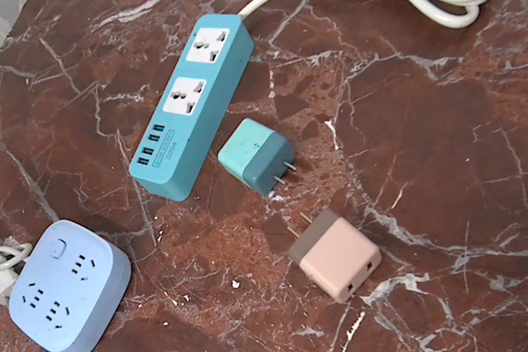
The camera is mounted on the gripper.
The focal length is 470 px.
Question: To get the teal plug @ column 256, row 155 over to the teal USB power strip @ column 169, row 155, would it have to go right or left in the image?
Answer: Left.

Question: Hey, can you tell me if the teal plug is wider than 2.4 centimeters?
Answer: Yes.

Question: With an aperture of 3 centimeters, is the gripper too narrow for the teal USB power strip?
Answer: Yes.

